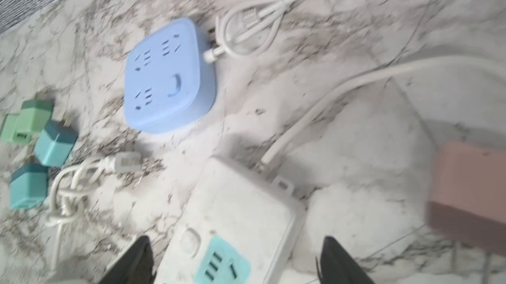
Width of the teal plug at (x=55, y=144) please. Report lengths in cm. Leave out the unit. 4.7
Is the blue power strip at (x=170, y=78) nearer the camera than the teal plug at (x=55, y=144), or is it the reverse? blue power strip
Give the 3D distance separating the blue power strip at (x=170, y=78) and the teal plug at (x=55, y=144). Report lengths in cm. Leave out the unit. 20.4
